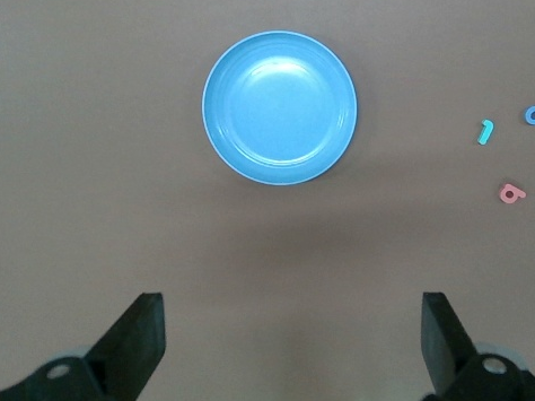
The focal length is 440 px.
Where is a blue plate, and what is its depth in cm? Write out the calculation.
Pixel: (279, 95)
Edge pixels: (202, 108), (356, 108)
Apparent span = 356 - 202 = 154 px
Real span ≈ 19.7 cm
Depth = focal length · real span / apparent span = 440 · 19.7 / 154 = 56.3 cm
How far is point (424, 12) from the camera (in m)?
0.564
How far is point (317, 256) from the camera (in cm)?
61.5
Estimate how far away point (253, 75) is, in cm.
57.2
